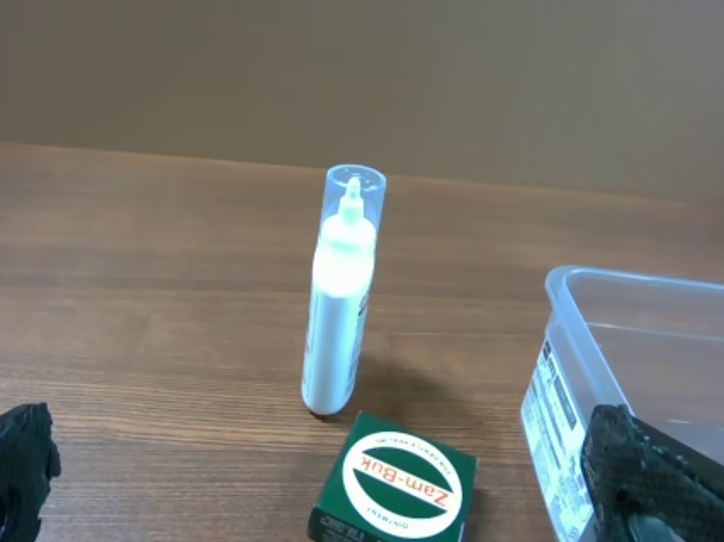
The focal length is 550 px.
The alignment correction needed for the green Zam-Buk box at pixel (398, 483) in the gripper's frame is 1.4 inches right and 5.7 inches down.
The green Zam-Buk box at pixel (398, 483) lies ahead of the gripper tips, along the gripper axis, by 4.3 inches.
